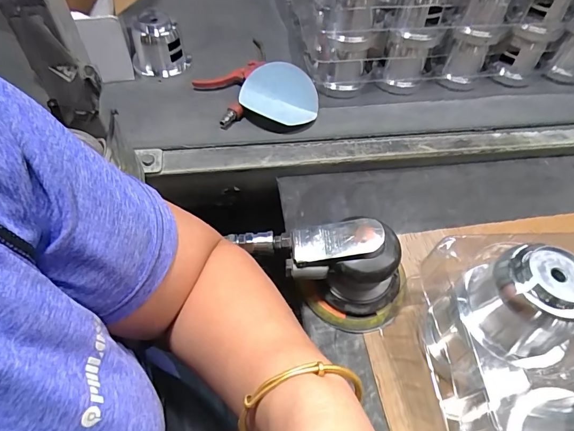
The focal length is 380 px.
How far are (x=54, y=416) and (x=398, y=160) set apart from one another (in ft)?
1.579

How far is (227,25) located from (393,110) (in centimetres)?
39.1

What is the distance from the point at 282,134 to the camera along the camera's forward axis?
55.4 centimetres

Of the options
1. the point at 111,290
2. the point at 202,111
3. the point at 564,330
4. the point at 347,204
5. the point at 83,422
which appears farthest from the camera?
the point at 202,111

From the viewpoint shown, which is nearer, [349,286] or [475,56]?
[349,286]

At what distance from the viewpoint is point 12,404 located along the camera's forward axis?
0.497 ft

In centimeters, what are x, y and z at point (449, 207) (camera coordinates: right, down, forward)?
(21.7, -1.1, 50.9)

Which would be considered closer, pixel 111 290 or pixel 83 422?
pixel 83 422

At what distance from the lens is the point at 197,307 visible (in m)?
0.249

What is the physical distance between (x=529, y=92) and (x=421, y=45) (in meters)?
0.221

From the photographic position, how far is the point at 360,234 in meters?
0.359

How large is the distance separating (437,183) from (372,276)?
237 mm

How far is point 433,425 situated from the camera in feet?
1.166

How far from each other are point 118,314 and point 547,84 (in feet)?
2.412

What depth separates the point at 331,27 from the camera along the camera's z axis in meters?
0.534

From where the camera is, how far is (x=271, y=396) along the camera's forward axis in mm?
183

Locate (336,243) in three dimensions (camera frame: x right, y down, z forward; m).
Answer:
(0.047, 0.026, 0.363)

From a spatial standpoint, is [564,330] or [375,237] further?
[375,237]

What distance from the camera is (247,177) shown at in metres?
0.523

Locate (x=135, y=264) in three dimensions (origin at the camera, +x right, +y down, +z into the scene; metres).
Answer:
(-0.083, 0.027, 0.214)

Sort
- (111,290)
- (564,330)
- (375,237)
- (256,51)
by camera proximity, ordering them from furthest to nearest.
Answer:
(256,51) > (375,237) > (564,330) > (111,290)

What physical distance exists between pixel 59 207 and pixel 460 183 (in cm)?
49.9

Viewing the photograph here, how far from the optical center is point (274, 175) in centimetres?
52.1
